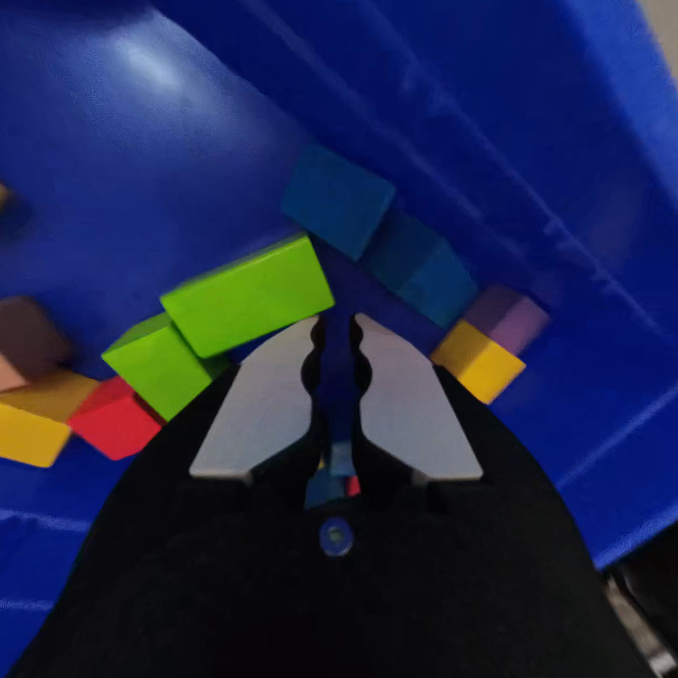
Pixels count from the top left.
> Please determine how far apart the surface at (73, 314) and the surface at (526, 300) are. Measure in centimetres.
My estimate is 21.1 cm.
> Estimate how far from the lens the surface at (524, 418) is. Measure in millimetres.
I'd estimate 146 mm.
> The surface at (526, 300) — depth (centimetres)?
13.6 cm from the camera.
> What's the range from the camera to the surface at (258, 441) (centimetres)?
About 6.9 cm from the camera.
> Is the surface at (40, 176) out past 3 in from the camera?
yes
